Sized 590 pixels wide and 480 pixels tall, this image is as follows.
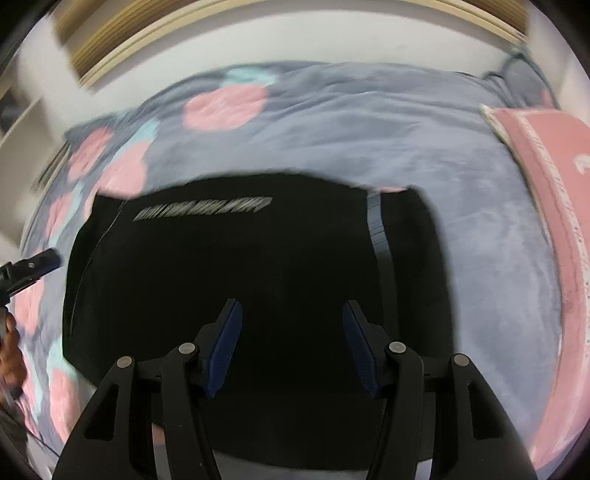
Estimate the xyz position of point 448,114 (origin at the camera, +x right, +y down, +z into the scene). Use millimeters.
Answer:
(296, -251, 308)

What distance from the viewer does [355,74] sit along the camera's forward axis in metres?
0.361

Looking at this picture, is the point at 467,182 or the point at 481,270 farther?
the point at 467,182

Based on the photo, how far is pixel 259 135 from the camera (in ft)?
1.144

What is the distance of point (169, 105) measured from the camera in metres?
0.441

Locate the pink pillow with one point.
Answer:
[553,155]

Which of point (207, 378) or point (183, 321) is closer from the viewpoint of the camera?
point (207, 378)

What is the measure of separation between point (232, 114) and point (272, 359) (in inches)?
16.84

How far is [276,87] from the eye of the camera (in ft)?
1.282

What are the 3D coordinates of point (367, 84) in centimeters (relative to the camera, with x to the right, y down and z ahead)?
(14.4, -31.9, 35.2)

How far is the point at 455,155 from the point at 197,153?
0.437m

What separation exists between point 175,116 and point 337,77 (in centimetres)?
37.0

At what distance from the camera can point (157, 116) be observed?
43.4 cm

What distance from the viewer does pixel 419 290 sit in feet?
0.591

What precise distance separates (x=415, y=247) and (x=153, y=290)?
0.829 feet

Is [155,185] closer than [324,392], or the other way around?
[324,392]

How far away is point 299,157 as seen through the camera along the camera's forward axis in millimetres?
312

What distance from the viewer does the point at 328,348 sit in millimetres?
159

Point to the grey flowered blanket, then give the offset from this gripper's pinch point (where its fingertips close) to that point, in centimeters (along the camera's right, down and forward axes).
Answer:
(424,140), offset (20.9, -20.4, 16.6)
